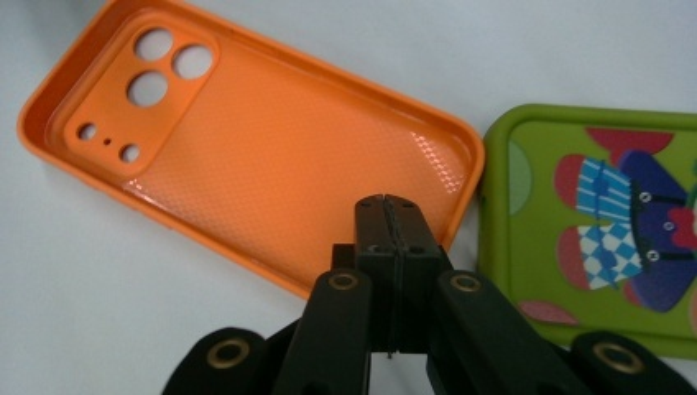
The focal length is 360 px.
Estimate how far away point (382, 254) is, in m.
0.069
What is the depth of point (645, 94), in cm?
12.8
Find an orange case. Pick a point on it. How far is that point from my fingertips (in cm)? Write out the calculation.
Where the fingertips would meet: at (376, 218), depth ≈ 11.2 cm
Orange case: at (272, 139), depth ≈ 13.2 cm
Forward = object depth - fingertip depth = 13.2 - 11.2 = 2.0 cm
Right of the fingertips ≈ -3.7 cm
Down from the fingertips ≈ -2.8 cm
Straight-line distance = √(forward² + right² + down²) = √(2.0² + (-3.7)² + (-2.8)²) = 5.1 cm
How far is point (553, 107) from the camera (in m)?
0.117
